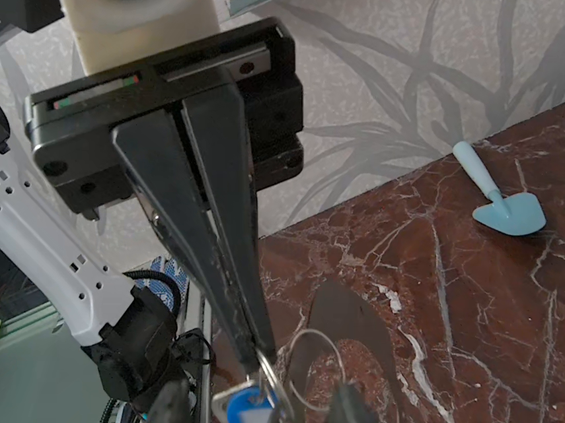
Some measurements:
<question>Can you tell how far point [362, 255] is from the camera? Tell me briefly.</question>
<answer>It's about 624mm away.</answer>
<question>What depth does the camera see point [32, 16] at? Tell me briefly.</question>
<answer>Approximately 208mm.</answer>
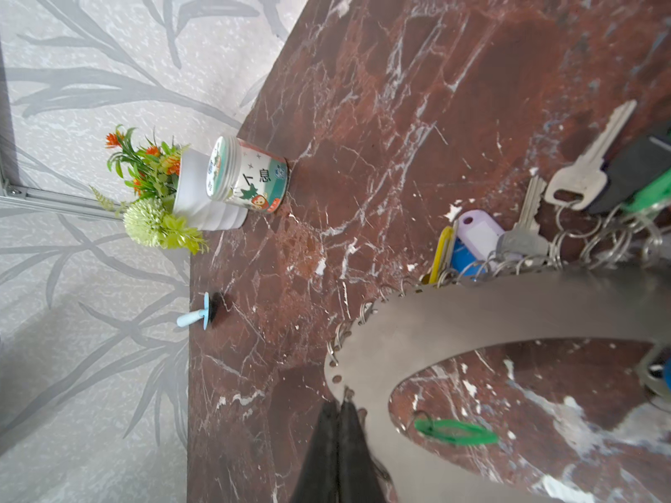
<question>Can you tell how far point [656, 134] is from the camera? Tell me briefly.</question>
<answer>It's about 129mm away.</answer>
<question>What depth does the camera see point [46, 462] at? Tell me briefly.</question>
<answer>Approximately 533mm.</answer>
